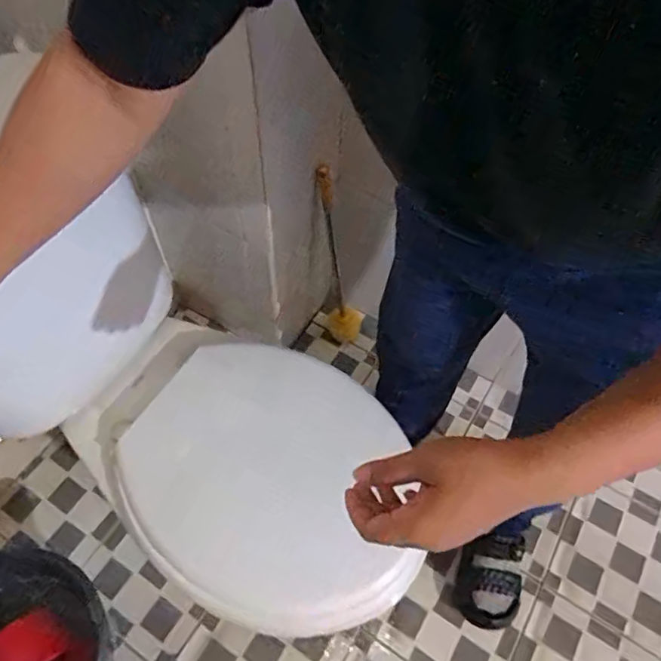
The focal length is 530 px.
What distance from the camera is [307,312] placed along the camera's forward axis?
1270 millimetres

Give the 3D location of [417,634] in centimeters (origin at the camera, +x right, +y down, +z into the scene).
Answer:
(15.4, 53.5, 92.9)

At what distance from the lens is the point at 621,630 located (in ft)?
3.053

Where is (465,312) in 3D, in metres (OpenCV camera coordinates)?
(0.158, -0.022, 0.619)

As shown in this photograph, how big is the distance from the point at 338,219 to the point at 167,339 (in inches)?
15.33

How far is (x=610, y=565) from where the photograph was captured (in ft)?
3.246

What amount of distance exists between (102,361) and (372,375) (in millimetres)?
616

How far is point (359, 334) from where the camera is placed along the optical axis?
124.6 centimetres

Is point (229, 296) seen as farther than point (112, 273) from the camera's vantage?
Yes

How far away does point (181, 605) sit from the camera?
957mm

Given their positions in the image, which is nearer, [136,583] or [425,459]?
[425,459]

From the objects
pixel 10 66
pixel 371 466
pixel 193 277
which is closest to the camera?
pixel 371 466

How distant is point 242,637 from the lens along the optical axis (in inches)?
36.29

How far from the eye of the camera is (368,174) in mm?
978

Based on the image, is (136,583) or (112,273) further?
(136,583)

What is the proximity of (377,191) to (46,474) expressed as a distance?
87.0cm

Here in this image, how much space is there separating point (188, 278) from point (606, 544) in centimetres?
102.8

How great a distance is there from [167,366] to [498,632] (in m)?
0.735

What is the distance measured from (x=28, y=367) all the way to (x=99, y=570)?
0.531m

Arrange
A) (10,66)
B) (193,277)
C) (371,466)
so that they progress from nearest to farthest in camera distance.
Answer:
(371,466) < (10,66) < (193,277)

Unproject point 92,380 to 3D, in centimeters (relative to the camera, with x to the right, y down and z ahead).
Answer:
(-33.3, 7.0, 73.8)

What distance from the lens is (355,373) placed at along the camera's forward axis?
120.8 centimetres

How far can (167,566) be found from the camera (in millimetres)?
662
